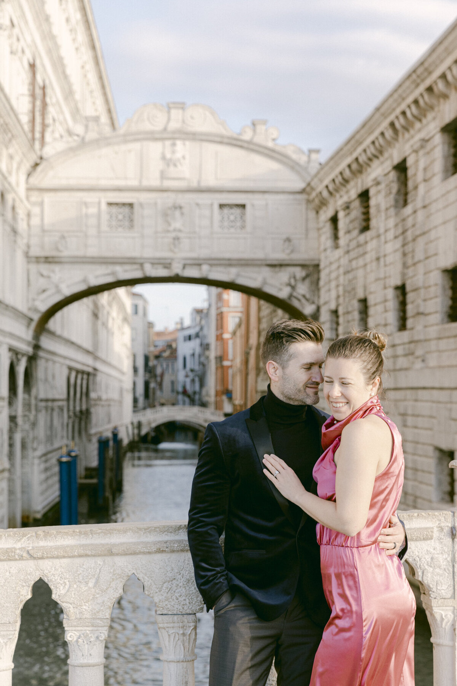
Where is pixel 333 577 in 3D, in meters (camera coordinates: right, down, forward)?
(0.28, 0.63, 2.01)

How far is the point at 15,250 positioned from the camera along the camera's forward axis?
14312mm

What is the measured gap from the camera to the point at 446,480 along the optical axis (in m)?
10.0

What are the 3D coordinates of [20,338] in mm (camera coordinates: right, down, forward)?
(-4039, -92, 14367)

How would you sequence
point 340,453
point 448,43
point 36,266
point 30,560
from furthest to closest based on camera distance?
1. point 36,266
2. point 448,43
3. point 30,560
4. point 340,453

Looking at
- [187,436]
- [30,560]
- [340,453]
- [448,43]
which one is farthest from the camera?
[187,436]

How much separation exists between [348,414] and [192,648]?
0.95 meters

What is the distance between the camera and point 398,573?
2.03m

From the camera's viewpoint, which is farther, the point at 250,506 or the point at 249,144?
the point at 249,144

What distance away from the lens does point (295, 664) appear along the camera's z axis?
2094 millimetres

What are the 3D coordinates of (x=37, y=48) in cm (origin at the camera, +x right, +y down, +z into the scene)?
(-414, -640, 1608)

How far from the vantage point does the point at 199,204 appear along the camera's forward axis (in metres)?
15.7

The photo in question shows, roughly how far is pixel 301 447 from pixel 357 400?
0.27 m

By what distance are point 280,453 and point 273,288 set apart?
546 inches

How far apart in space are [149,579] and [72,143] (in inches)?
564

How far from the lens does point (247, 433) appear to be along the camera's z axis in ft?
7.19

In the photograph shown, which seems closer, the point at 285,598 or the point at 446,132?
the point at 285,598

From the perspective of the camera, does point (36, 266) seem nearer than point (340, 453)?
No

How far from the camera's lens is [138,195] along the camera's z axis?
15.7 metres

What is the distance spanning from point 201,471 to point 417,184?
9.59 meters

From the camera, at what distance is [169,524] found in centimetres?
241

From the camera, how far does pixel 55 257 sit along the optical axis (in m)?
15.5

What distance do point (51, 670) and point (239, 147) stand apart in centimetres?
1115
